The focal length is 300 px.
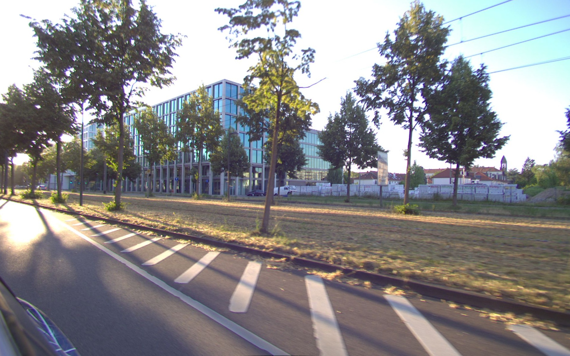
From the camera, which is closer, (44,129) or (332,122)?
(44,129)

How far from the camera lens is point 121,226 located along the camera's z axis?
33.1 ft

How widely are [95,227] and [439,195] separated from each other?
36.3 metres

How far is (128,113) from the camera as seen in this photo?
14.4m

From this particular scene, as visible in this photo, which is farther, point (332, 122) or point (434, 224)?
point (332, 122)

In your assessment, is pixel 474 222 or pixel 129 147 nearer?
pixel 474 222

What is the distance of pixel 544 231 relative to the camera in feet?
30.4

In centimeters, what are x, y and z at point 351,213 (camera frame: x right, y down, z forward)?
(382, 193, 1609)

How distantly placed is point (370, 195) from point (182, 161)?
49.7m

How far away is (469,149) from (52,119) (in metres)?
30.4

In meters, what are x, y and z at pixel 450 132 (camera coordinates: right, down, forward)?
(13.98, -3.59, 24.38)

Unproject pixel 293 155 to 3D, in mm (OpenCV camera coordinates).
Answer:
(1504, -2533, 35723)

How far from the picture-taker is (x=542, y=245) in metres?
6.78

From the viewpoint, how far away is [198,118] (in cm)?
2724

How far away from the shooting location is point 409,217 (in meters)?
14.4

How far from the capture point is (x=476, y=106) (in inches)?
955

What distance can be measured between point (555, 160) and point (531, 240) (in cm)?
6876

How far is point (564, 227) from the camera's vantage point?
10786mm

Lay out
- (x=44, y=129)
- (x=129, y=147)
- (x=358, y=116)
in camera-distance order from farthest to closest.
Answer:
(x=129, y=147) > (x=358, y=116) > (x=44, y=129)

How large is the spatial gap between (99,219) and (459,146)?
26.3 meters

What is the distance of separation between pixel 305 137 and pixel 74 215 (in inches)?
640

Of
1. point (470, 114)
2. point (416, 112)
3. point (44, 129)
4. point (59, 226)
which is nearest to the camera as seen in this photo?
point (59, 226)

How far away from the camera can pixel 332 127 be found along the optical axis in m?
31.1
